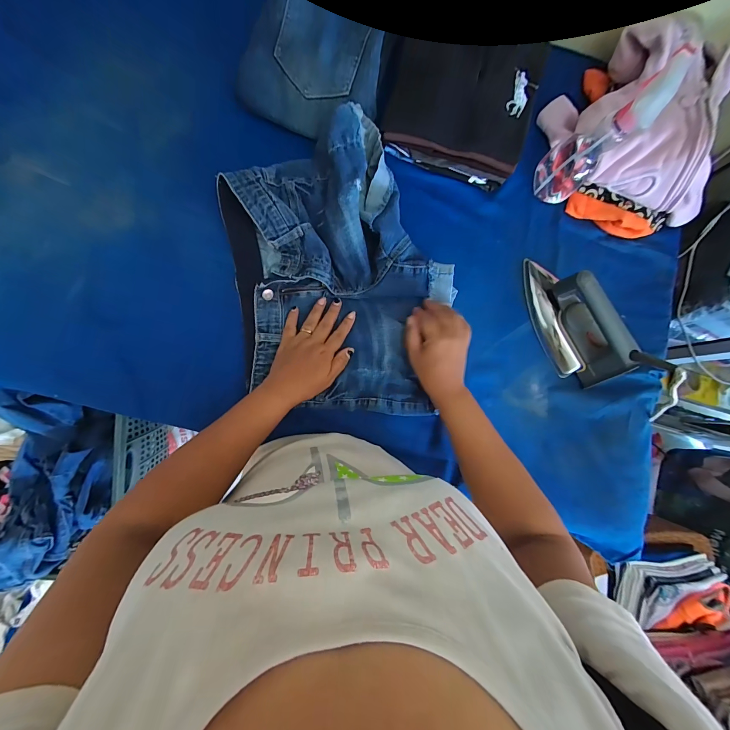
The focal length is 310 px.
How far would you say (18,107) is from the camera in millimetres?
457

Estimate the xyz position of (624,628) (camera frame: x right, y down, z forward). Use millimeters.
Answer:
(167, 169, 200)

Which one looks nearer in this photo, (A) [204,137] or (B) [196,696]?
(B) [196,696]

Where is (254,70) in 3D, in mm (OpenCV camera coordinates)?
(-165, -437, 463)

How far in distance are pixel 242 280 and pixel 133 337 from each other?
179 millimetres

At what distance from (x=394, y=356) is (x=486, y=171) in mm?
324

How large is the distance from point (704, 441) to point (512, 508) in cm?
167.4

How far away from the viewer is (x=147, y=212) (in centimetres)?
47.5

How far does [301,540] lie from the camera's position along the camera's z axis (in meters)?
0.19

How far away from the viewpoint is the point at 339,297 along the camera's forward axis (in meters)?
0.47

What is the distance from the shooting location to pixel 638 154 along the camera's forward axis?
1.587 ft

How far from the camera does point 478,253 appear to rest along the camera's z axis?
1.739 ft

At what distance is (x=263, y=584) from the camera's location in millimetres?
165

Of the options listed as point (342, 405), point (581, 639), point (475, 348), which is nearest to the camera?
point (581, 639)

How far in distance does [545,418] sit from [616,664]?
1.267 ft

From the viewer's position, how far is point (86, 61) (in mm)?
482

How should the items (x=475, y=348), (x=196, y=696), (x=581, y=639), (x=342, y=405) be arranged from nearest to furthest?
(x=196, y=696), (x=581, y=639), (x=342, y=405), (x=475, y=348)

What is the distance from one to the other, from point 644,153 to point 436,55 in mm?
353

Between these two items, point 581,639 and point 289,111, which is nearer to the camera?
point 581,639

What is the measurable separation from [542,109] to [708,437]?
159.6 cm

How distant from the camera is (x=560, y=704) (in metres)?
0.14

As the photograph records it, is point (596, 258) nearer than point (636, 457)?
No

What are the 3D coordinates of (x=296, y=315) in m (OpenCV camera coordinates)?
(-0.103, -0.075, 0.467)
